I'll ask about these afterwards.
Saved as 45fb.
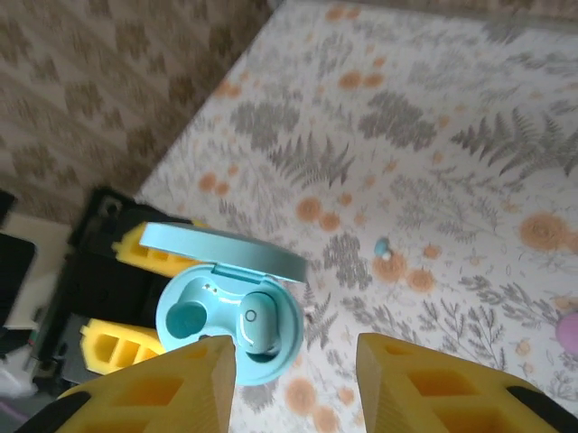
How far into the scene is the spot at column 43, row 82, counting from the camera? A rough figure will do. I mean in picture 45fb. 58cm.
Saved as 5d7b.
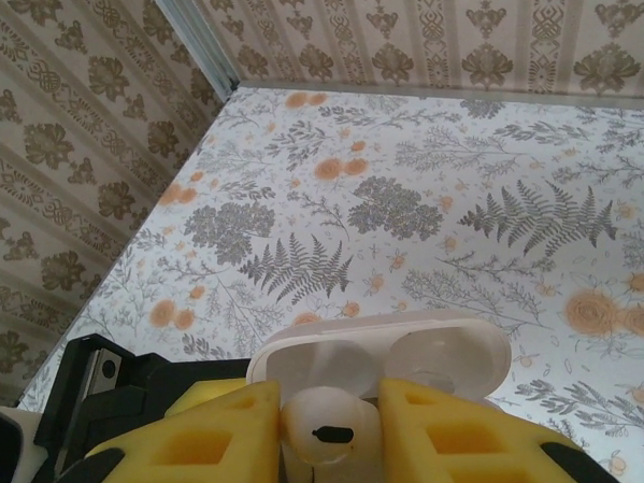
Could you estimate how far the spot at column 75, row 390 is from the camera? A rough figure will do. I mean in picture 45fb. 6cm.
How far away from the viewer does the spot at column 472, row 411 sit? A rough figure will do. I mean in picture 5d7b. 7cm.
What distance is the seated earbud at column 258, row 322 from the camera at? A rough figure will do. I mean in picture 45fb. 12cm.
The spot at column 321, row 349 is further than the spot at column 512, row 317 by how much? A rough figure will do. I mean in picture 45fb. 7cm.
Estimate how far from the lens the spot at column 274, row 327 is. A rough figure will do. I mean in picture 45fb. 13cm.
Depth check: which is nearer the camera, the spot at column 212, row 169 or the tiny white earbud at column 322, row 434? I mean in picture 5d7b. The tiny white earbud at column 322, row 434.
